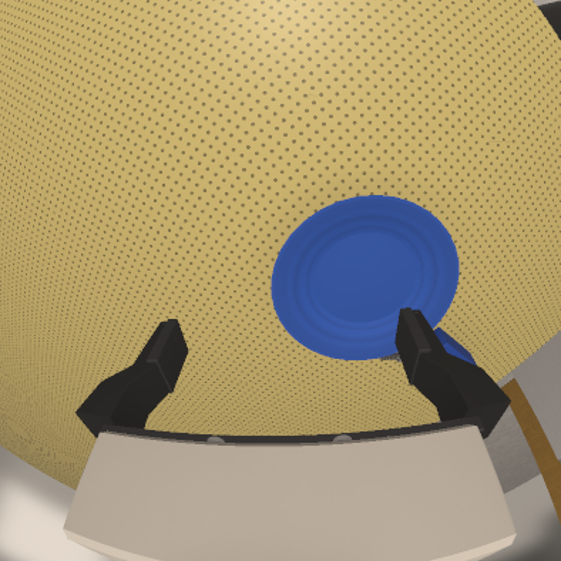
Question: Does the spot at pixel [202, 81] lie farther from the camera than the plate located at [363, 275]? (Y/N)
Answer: N

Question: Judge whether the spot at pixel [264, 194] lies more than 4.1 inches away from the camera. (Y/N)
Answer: Y

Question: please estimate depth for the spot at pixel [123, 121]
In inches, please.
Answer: roughly 8.1 inches

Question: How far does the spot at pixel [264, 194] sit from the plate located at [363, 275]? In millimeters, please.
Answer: roughly 112 millimeters

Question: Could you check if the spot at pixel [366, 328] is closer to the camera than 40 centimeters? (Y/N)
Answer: Y

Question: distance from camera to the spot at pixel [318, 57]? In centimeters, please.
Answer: roughly 17.9 centimeters

